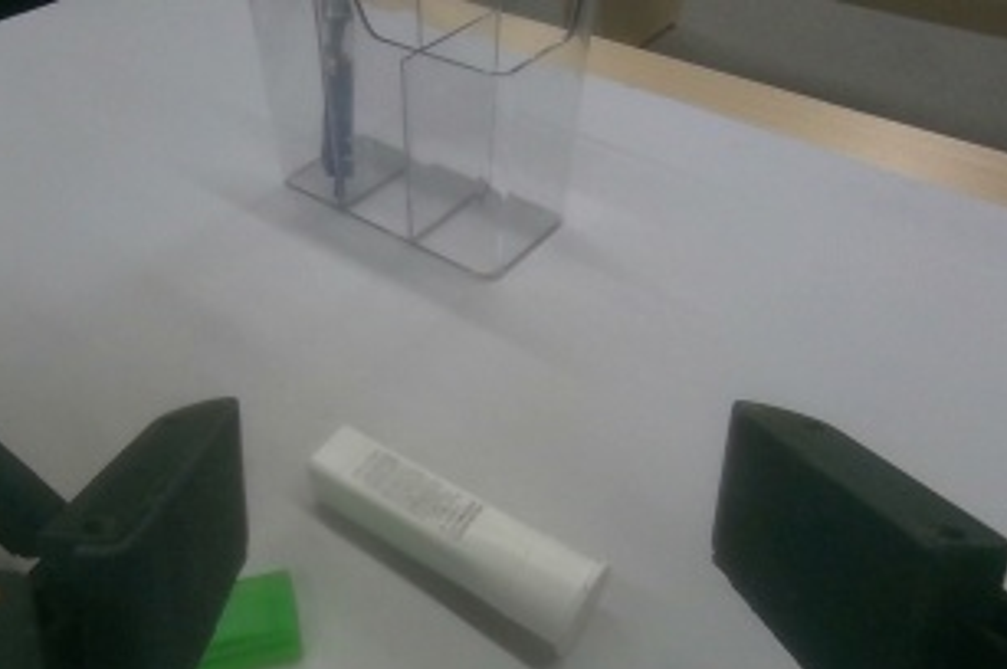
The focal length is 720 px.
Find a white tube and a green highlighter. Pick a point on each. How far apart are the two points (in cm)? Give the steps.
White tube: at (510, 565), depth ≈ 18.3 cm
Green highlighter: at (254, 644), depth ≈ 18.2 cm
Difference in the image plane ≈ 6.8 cm
Depth difference = 18.3 - 18.2 = 0.1 cm
Distance = √(difference in the image plane² + depth difference²) = √(6.8² + 0.1²) = 6.8 cm
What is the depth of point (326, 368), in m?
0.26
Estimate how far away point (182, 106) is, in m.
0.40
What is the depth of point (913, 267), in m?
0.29
